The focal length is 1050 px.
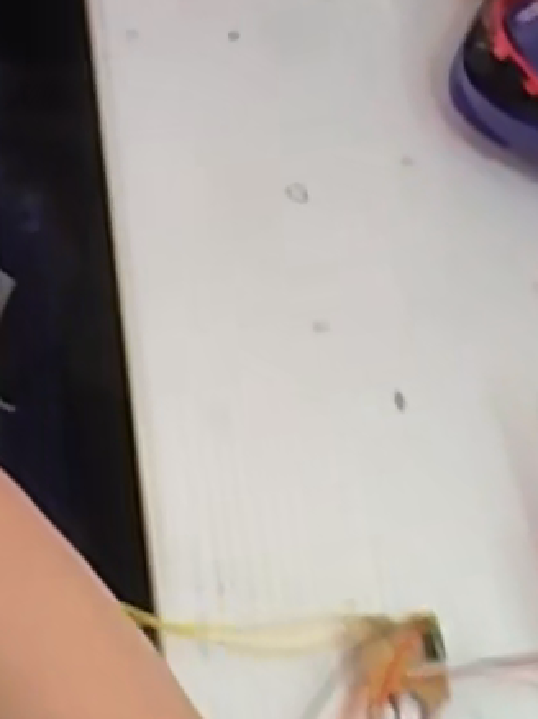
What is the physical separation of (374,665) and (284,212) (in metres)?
0.182

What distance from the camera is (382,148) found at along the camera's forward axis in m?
0.431

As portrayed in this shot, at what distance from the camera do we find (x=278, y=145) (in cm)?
43.5

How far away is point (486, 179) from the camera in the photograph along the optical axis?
0.428 meters

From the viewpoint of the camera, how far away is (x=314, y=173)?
426mm

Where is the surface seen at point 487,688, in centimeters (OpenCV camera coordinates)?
(6.4, 9.6, 32.2)

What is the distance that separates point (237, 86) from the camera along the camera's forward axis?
1.476ft

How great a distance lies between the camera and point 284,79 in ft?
1.490

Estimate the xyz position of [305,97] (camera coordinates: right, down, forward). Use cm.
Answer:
(1.6, -11.3, 44.7)

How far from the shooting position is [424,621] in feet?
1.068

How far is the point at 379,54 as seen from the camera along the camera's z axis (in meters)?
0.460

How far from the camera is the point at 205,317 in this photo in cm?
40.6

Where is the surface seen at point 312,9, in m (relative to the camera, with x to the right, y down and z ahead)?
(0.020, -0.164, 0.481)
